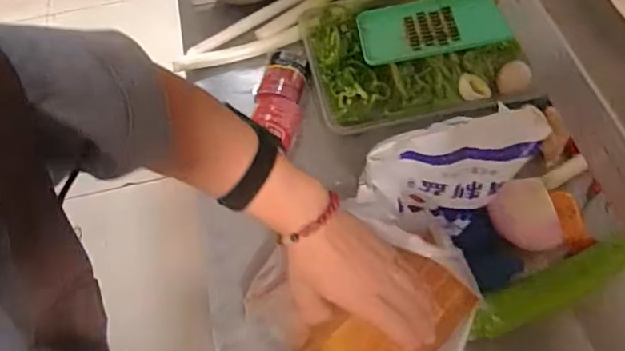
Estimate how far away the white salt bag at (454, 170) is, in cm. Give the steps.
Edge pixels: (357, 194), (551, 133)
Physical size ≈ 20.0 cm
Apparent size = √((551 - 357)² + (194 - 133)²) = 203 px
Focal length ≈ 530 px
Distance = focal length · physical size / apparent size = 530 · 20.0 / 203 = 52.2 cm
